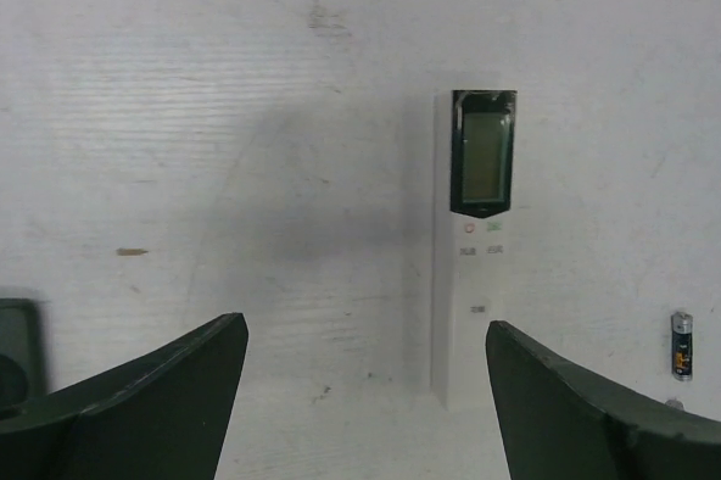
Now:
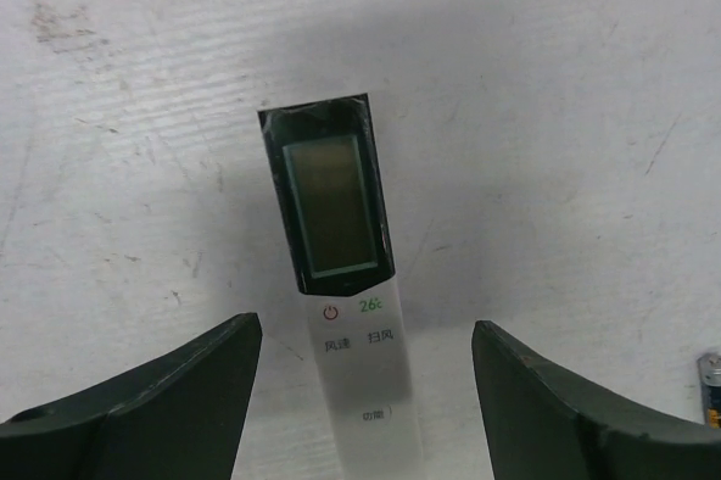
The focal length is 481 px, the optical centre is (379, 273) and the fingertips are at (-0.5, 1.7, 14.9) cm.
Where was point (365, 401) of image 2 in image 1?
[475, 297]
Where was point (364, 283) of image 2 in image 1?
[493, 210]
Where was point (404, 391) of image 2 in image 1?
[501, 294]
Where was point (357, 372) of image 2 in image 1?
[475, 274]
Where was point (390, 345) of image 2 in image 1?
[499, 257]
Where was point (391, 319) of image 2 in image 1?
[504, 239]
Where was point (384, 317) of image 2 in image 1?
[500, 237]
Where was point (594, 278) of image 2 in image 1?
[613, 244]
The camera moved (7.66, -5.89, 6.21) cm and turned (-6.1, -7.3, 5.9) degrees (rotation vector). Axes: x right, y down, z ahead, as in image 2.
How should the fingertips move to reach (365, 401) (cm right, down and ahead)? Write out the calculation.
In image 1: (475, 297)
Lens distortion: small
With the camera's turn undone = (475, 297) rotated by (6.1, 7.3, -5.9) degrees = (540, 232)
Shift in x = 540 - 365 = 175 px
Pixels from centre = 540 - 379 = 161 px
Depth = (focal length * move right - pixels from centre * move ahead) / shift = (481 * 7.66 - 161 * 6.21) / 175 = (3684.46 - 999.81) / 175 = 2684.65 / 175 = 15.3 cm
Right of the camera = (x - centre x) * depth / focal length = (365 - 379) * 15.3 / 481 = -0.4 cm
Down from the camera = (y - centre y) * depth / focal length = (401 - 273) * 15.3 / 481 = 4.1 cm
From the fingertips = (right, down, depth) - fingertips = (-0.4, 4.1, 15.3) - (-0.5, 1.7, 14.9) = (0.1, 2.4, 0.4) cm
If I closed now, would that point be between the fingertips? maybe
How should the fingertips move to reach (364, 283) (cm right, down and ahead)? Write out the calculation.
In image 1: (493, 210)
Lens distortion: small
With the camera's turn undone = (493, 210) rotated by (6.1, 7.3, -5.9) degrees = (553, 138)
Shift in x = 553 - 364 = 189 px
Pixels from centre = 553 - 379 = 174 px
Depth = (focal length * move right - pixels from centre * move ahead) / shift = (481 * 7.66 - 174 * 6.21) / 189 = (3684.46 - 1080.54) / 189 = 2603.92 / 189 = 13.8 cm
Right of the camera = (x - centre x) * depth / focal length = (364 - 379) * 13.8 / 481 = -0.4 cm
Down from the camera = (y - centre y) * depth / focal length = (283 - 273) * 13.8 / 481 = 0.3 cm
From the fingertips = (right, down, depth) - fingertips = (-0.4, 0.3, 13.8) - (-0.5, 1.7, 14.9) = (0.1, -1.4, -1.1) cm
If I closed now, would that point be between the fingertips? maybe
